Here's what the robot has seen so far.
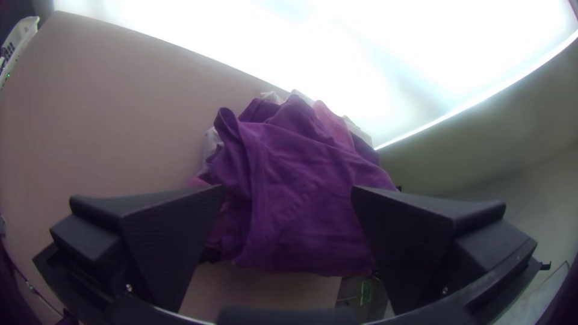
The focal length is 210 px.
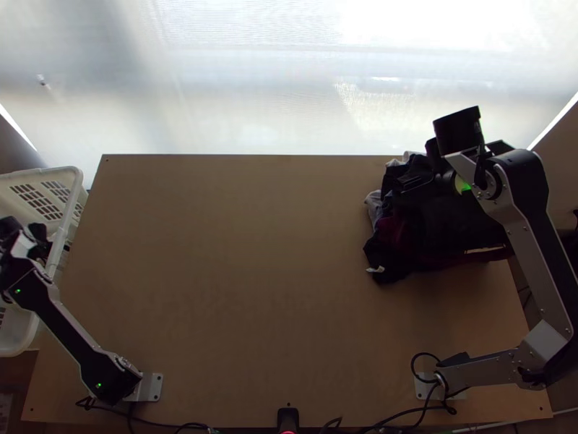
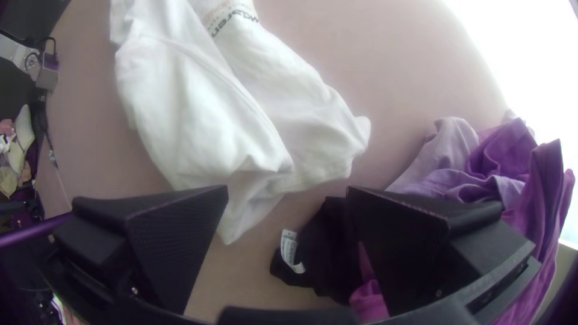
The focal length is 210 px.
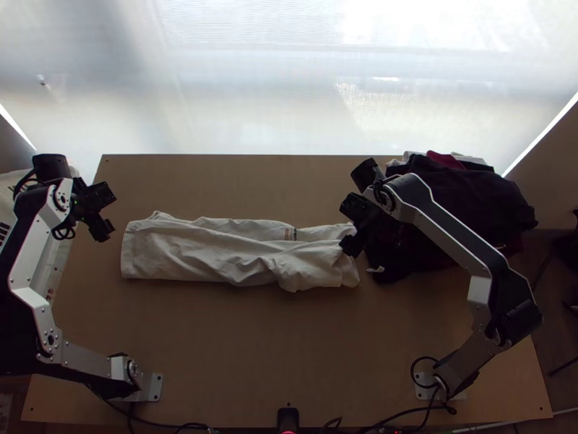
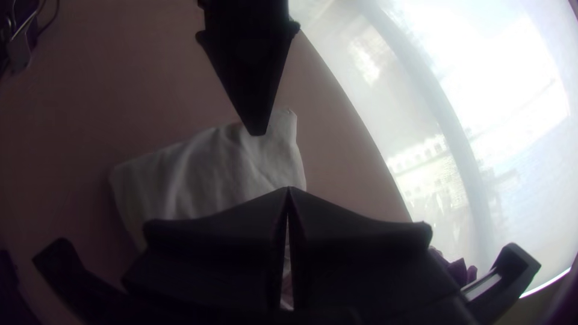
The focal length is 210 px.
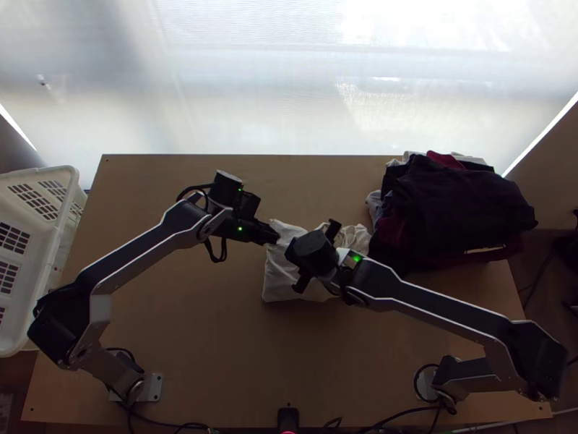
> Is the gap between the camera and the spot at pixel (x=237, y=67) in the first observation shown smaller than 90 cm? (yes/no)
yes
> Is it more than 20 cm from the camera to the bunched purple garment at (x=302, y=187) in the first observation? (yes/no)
yes
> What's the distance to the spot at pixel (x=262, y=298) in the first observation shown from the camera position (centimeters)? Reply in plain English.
About 32.1 cm from the camera.
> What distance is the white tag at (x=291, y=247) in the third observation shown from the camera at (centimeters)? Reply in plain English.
Roughly 19.1 cm from the viewpoint.
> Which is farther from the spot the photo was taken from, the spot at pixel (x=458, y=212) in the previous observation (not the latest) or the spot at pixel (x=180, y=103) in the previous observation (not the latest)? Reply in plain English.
The spot at pixel (x=458, y=212) in the previous observation (not the latest) lies farther out.
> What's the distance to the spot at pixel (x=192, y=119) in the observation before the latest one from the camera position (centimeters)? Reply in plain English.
Somewhere near 24.8 cm.
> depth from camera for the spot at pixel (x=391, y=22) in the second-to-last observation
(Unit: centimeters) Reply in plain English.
48.9 cm.
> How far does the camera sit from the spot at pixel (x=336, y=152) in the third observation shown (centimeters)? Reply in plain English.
Estimated at 15.4 cm.
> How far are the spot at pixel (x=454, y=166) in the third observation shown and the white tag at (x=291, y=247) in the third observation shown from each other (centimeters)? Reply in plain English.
Estimated: 18.2 cm.
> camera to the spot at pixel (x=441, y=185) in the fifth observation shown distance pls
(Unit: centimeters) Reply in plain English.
I'd say 48.6 cm.
